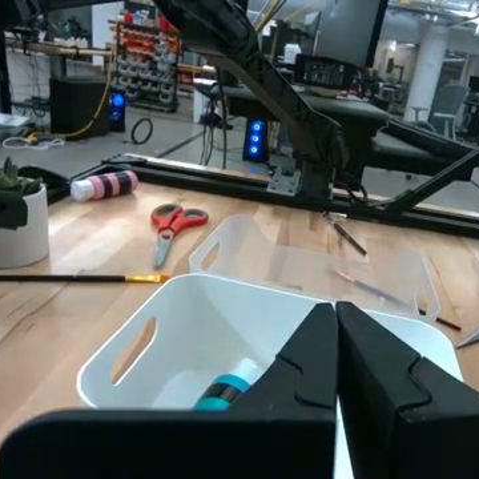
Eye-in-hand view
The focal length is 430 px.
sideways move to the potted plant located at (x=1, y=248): Left 11.8 inches.
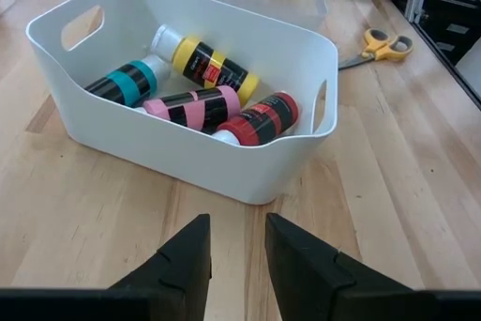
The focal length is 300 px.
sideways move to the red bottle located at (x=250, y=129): Right 0.7 inches.
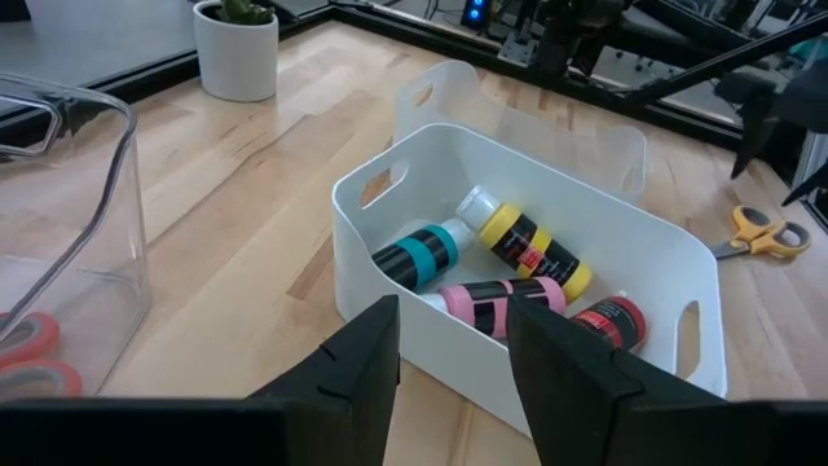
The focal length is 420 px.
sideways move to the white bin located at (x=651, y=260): Right 5.4 inches.
